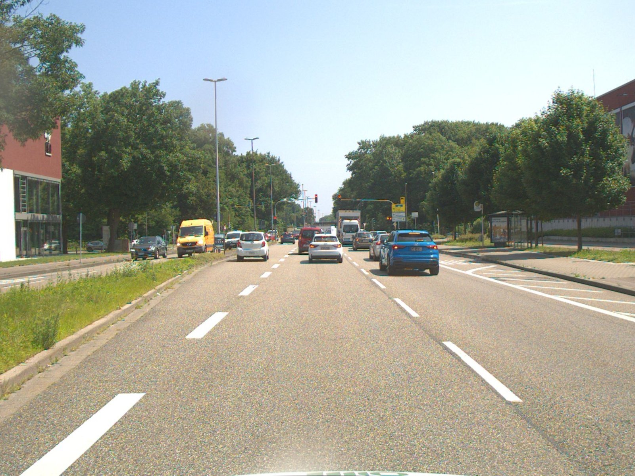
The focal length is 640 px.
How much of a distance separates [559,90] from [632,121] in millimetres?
21330

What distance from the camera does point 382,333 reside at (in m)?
9.62

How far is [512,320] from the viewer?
36.3 ft

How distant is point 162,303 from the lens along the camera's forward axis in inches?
549

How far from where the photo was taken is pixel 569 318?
1088 cm

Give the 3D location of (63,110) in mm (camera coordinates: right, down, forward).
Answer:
(-10762, -5167, 27186)

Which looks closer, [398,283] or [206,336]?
[206,336]

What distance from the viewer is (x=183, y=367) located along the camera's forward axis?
23.6 feet

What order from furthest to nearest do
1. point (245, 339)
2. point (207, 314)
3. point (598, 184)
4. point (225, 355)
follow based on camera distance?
point (598, 184), point (207, 314), point (245, 339), point (225, 355)

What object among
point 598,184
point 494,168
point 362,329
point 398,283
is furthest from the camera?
point 494,168

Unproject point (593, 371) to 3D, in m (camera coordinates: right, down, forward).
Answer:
(3.05, 1.41, 7.04)

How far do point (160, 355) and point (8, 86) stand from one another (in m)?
22.5

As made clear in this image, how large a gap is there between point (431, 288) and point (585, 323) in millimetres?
6627

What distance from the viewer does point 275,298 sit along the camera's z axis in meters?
14.8

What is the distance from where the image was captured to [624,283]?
56.2 feet

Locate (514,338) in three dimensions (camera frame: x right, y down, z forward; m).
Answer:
(2.83, 1.39, 9.21)

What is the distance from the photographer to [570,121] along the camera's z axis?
32508 mm

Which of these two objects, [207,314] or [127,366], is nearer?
[127,366]

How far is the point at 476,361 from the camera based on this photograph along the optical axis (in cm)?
752

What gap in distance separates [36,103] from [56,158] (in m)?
39.5

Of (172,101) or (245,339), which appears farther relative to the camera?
(172,101)

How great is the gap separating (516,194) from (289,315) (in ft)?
110

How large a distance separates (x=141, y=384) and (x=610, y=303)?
10.8 m
